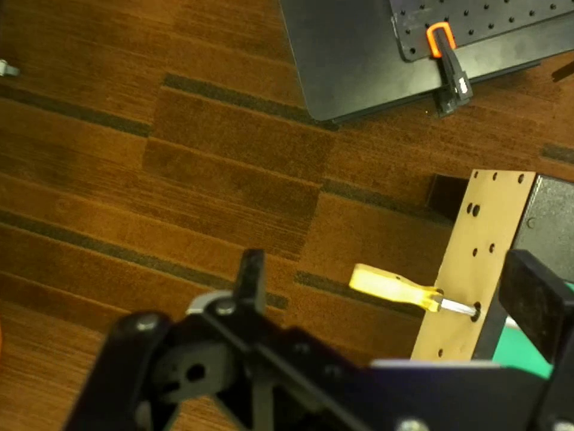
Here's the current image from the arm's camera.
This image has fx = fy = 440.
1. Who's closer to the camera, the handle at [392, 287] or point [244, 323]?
Pretty sure it's point [244, 323].
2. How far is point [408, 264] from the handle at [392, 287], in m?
Roughly 0.95 meters in a straight line.
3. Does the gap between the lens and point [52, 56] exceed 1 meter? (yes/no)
yes
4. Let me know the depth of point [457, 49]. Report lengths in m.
Roughly 0.61 meters from the viewpoint.
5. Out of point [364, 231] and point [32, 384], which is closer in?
Closer: point [364, 231]
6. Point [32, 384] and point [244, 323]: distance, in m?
Roughly 2.14 meters in a straight line.
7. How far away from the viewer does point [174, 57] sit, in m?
1.57 meters from the camera.
